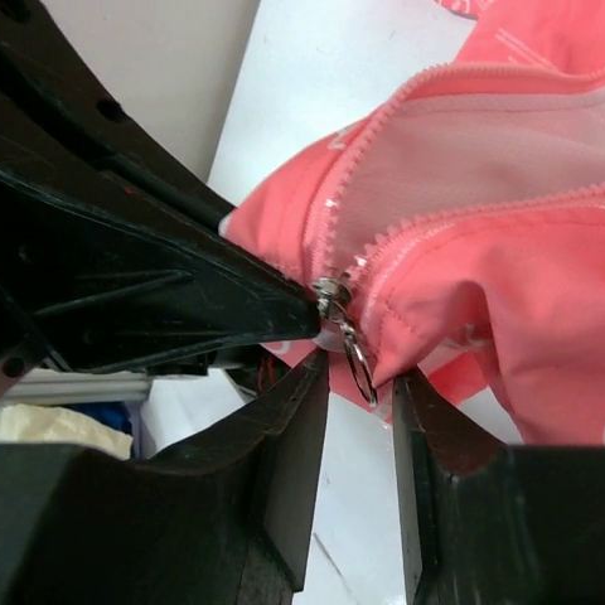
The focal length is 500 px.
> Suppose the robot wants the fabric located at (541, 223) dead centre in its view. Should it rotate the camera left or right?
right
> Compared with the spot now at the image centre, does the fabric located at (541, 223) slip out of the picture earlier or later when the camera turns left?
earlier
